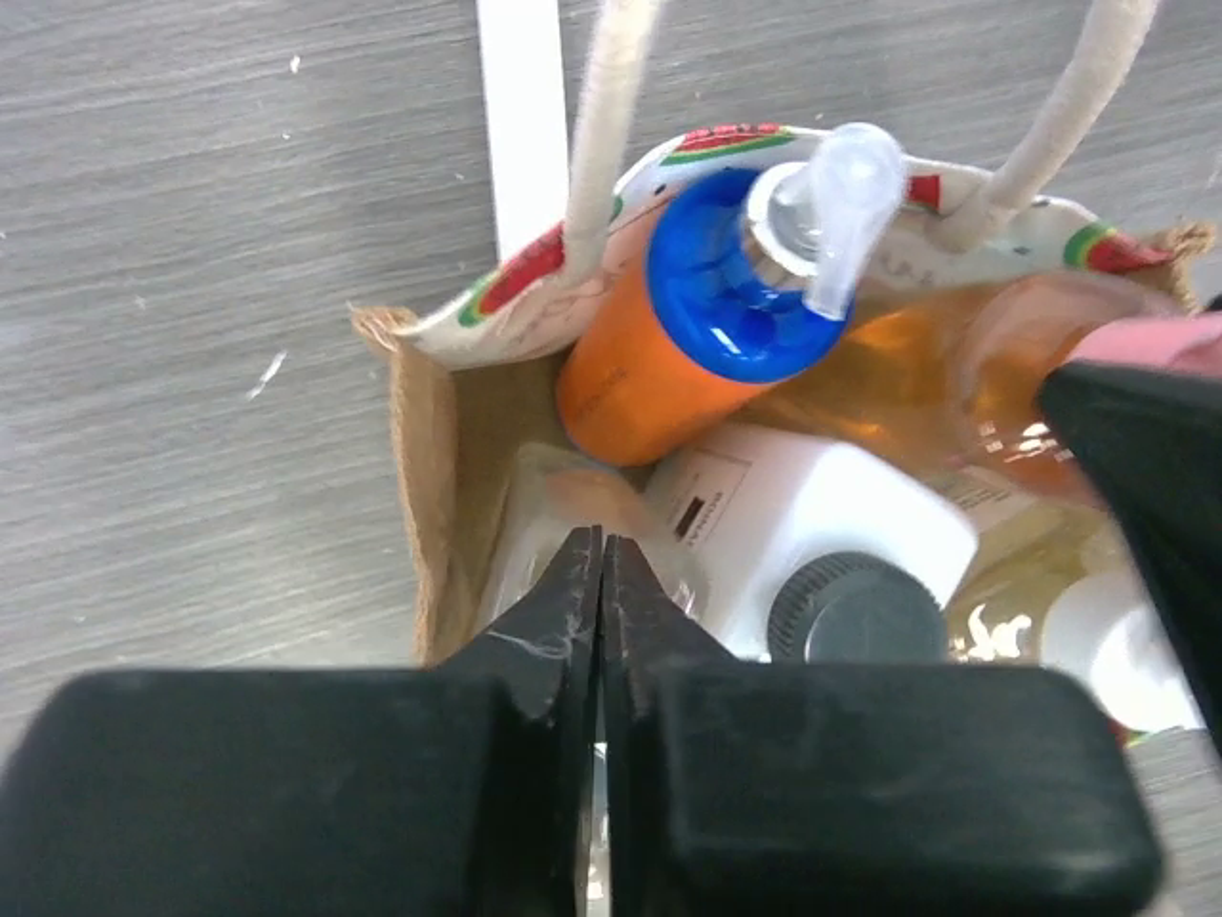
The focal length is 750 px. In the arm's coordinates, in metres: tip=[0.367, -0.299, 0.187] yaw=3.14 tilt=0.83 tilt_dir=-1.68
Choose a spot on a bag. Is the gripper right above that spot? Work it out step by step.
Bag: pixel (489, 390)
Spot straight below the gripper: (558, 480)
Error right in the picture ≈ -0.027 m
Error up in the picture ≈ 0.036 m
Picture right, in the arm's axes = (cos(yaw), sin(yaw)) = (cos(3.14), sin(3.14)) = (-1.000, 0.002)
Picture up, in the arm's axes = (-sin(yaw), cos(yaw)) = (-0.002, -1.000)
Move = error right * picture right + error up * picture up = -0.027 * (-1.000, 0.002) + 0.036 * (-0.002, -1.000) = (0.027, -0.036) m
Goal = tip + move = (0.367, -0.299) + (0.027, -0.036) = (0.394, -0.335) m
Length of the move = sqrt(0.027^2 + (-0.036)^2) = 0.045 m
Lined up (within 0.02 m)? 0.045 >= 0.02, so no
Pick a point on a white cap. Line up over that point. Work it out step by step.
White cap: pixel (1104, 639)
Spot straight below the gripper: (558, 480)
Error right in the picture ≈ 0.108 m
Error up in the picture ≈ -0.020 m
Picture right, in the arm's axes = (cos(yaw), sin(yaw)) = (cos(3.14), sin(3.14)) = (-1.000, 0.002)
Picture up, in the arm's axes = (-sin(yaw), cos(yaw)) = (-0.002, -1.000)
Move = error right * picture right + error up * picture up = 0.108 * (-1.000, 0.002) + (-0.020) * (-0.002, -1.000) = (-0.108, 0.020) m
Goal = tip + move = (0.367, -0.299) + (-0.108, 0.020) = (0.259, -0.279) m
Length of the move = sqrt((-0.108)^2 + 0.020^2) = 0.110 m
Lined up already (within 0.02 m)? 0.110 >= 0.02, so no
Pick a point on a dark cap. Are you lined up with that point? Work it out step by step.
Dark cap: pixel (850, 606)
Spot straight below the gripper: (558, 480)
Error right in the picture ≈ 0.051 m
Error up in the picture ≈ -0.011 m
Picture right, in the arm's axes = (cos(yaw), sin(yaw)) = (cos(3.14), sin(3.14)) = (-1.000, 0.002)
Picture up, in the arm's axes = (-sin(yaw), cos(yaw)) = (-0.002, -1.000)
Move = error right * picture right + error up * picture up = 0.051 * (-1.000, 0.002) + (-0.011) * (-0.002, -1.000) = (-0.051, 0.011) m
Goal = tip + move = (0.367, -0.299) + (-0.051, 0.011) = (0.316, -0.288) m
Length of the move = sqrt((-0.051)^2 + 0.011^2) = 0.052 m
Lined up (within 0.02 m)? 0.052 >= 0.02, so no
